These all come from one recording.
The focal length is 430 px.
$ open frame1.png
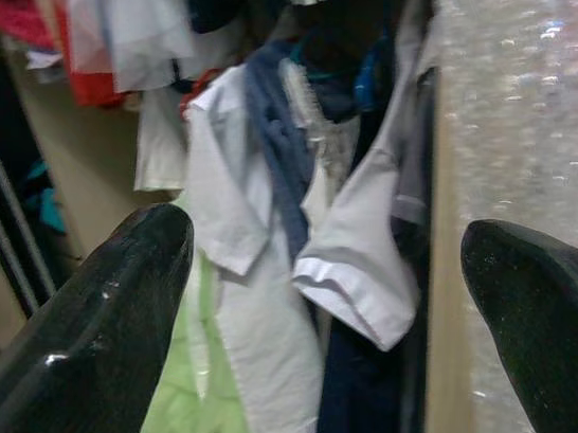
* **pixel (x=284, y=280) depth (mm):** 555
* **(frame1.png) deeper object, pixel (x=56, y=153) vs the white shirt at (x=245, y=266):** pixel (x=56, y=153)
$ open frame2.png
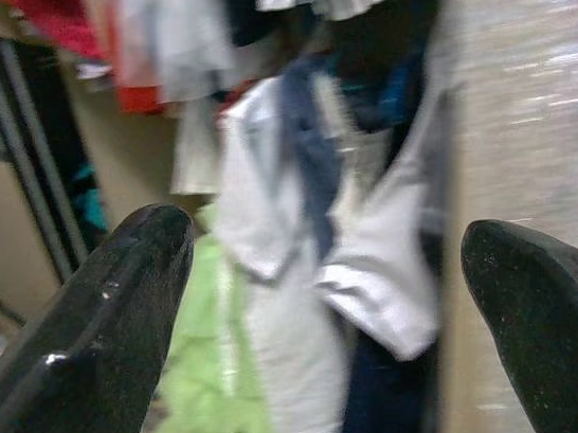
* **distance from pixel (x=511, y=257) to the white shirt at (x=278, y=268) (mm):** 480
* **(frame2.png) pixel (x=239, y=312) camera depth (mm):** 617
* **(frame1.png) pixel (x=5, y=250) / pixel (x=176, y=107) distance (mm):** 512
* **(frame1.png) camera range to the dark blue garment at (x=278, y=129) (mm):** 503
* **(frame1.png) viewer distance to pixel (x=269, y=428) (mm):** 576
